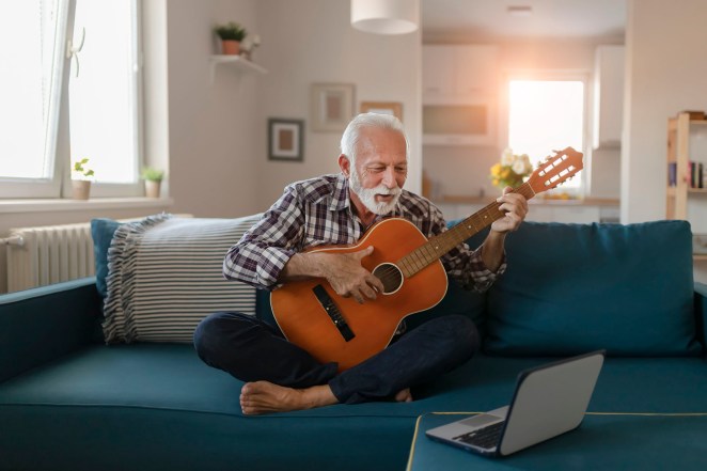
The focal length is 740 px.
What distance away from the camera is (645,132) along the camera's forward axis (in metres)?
5.30

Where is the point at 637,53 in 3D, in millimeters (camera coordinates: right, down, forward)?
(2020, -1293, 5277)

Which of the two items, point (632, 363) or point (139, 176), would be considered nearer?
point (632, 363)

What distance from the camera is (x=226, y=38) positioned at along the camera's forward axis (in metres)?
4.67

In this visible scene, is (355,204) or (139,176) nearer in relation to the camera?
(355,204)

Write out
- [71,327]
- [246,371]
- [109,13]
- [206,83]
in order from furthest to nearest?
[206,83] > [109,13] > [71,327] > [246,371]

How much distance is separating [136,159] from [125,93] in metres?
0.34

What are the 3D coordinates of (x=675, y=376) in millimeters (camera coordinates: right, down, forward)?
(836, 366, 1924)

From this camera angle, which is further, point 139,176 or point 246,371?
point 139,176

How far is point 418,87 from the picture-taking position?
5598 mm

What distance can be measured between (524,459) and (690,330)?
109 centimetres

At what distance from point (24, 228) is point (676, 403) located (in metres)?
2.25

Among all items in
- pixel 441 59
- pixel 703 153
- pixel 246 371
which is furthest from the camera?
pixel 441 59

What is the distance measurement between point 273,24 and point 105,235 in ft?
12.0

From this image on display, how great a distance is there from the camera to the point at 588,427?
147 cm

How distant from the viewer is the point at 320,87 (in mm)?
5605

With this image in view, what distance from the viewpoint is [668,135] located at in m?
5.27

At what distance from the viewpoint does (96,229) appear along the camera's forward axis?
7.79 ft

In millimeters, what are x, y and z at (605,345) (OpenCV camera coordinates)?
(713, 312, 2100)

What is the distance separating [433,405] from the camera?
1.71 metres

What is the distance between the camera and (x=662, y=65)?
527 centimetres

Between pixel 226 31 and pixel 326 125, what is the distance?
122 centimetres

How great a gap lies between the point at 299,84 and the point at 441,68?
2.15 m
